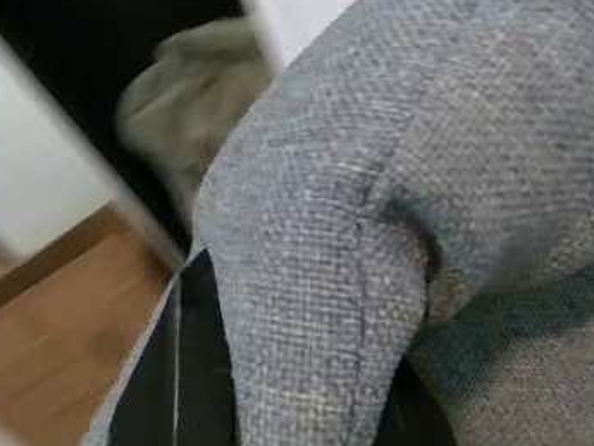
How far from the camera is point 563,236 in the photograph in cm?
7.9

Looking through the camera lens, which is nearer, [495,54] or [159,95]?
[495,54]

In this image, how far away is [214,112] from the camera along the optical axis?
93.5cm

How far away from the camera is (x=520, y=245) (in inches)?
3.03

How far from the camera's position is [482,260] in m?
0.076

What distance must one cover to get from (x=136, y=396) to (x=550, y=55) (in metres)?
0.055

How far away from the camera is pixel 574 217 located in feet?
0.255

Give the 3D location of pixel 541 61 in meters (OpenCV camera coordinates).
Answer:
(0.024, -0.016, 0.073)

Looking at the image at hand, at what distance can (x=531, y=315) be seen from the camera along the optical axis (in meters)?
0.109

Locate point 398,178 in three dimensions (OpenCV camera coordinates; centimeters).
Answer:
(1.0, -0.5, 7.1)

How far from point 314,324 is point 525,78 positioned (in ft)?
0.106

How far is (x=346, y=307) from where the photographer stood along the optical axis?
0.069 metres

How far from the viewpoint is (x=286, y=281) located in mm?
71

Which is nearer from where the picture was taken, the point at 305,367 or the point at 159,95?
the point at 305,367

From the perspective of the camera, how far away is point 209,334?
79mm

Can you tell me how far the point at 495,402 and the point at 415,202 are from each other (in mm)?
50

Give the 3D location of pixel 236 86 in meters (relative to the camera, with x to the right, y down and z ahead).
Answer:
(-0.081, -0.181, 0.923)

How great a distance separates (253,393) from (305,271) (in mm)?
13

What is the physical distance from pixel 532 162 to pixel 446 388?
47 mm
